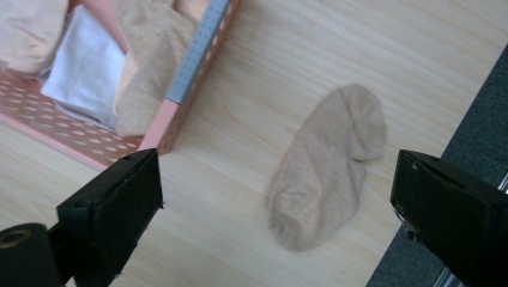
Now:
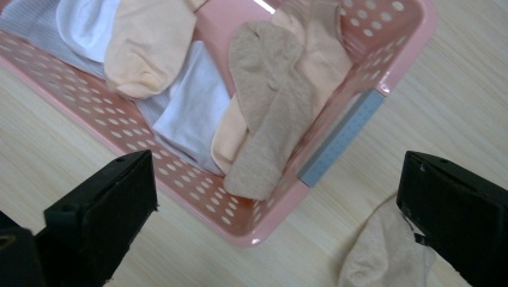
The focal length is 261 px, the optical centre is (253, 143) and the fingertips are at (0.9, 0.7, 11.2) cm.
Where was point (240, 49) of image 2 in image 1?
[120, 4]
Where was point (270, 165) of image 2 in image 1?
[150, 98]
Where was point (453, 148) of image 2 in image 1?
[359, 56]
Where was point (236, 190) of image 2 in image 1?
[123, 130]
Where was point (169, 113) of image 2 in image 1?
[55, 75]
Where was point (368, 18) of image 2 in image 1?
out of view
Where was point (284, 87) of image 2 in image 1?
[166, 29]
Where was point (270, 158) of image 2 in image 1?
[149, 92]
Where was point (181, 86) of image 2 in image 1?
[63, 47]
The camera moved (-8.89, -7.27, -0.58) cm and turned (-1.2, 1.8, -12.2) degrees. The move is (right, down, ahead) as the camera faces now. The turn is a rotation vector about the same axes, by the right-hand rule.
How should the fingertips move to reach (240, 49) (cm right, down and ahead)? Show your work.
Same point in image 1: (120, 4)
Lens distortion: small
With the camera's turn undone = (120, 4) rotated by (1.2, -1.8, 12.2) degrees = (142, -32)
Shift in x = 142 - 240 = -98 px
Pixels from centre = 142 - 253 = -111 px
Depth = (focal length * move right - pixels from centre * move ahead) / shift = (261 * (-8.89) - (-111) * (-0.58)) / (-98) = (-2320.29 - 64.38) / (-98) = -2384.67 / (-98) = 24.3 cm
Right of the camera = (x - centre x) * depth / focal length = (240 - 253) * 24.3 / 261 = -1.2 cm
Down from the camera = (y - centre y) * depth / focal length = (49 - 143) * 24.3 / 261 = -8.8 cm
Offset = (right, down, depth) - fingertips = (-1.2, -8.8, 24.3) - (0.9, 0.7, 11.2) = (-2.1, -9.5, 13.1) cm
Is that point where the fingertips would close? no
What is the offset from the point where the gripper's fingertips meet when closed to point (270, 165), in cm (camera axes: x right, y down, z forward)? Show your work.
Same point in image 1: (150, 98)
Lens distortion: small
With the camera's turn undone = (150, 98) rotated by (1.2, -1.8, 12.2) degrees = (153, 70)
Shift in x = 153 - 270 = -117 px
Pixels from centre = 153 - 253 = -100 px
Depth = (focal length * move right - pixels from centre * move ahead) / shift = (261 * (-8.89) - (-100) * (-0.58)) / (-117) = (-2320.29 - 58) / (-117) = -2378.29 / (-117) = 20.3 cm
Right of the camera = (x - centre x) * depth / focal length = (270 - 253) * 20.3 / 261 = 1.3 cm
Down from the camera = (y - centre y) * depth / focal length = (165 - 143) * 20.3 / 261 = 1.7 cm
Offset = (right, down, depth) - fingertips = (1.3, 1.7, 20.3) - (0.9, 0.7, 11.2) = (0.4, 1.0, 9.1) cm
Is that point where the fingertips would close? no
